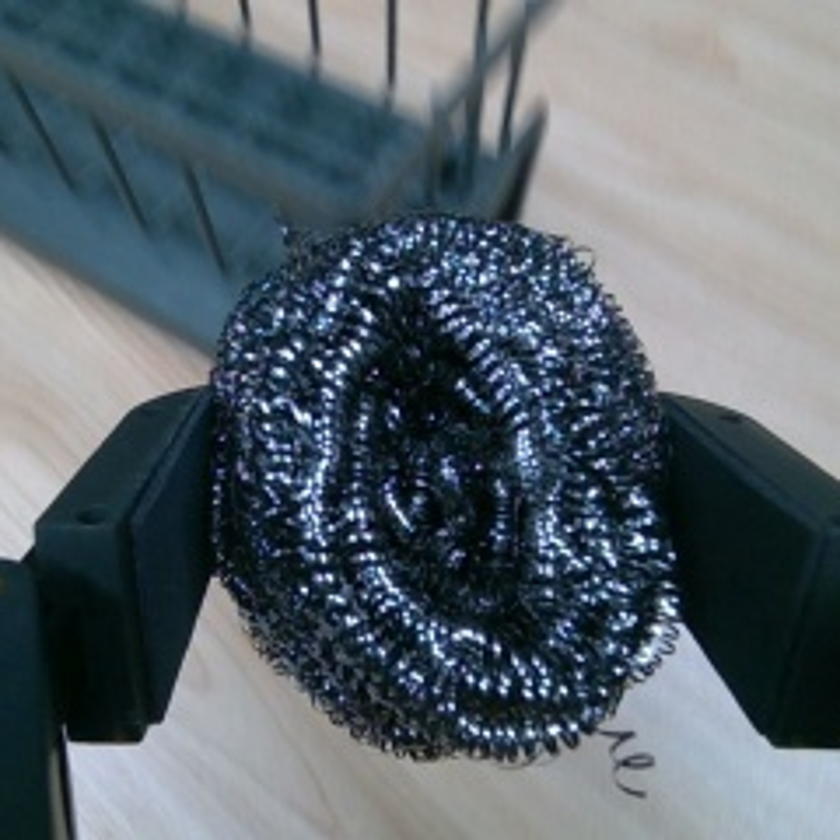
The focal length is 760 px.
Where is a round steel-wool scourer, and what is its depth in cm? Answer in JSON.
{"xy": [446, 558], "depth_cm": 8.5}
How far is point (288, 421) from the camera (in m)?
0.088
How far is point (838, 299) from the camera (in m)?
0.247
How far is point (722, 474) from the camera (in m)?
0.084
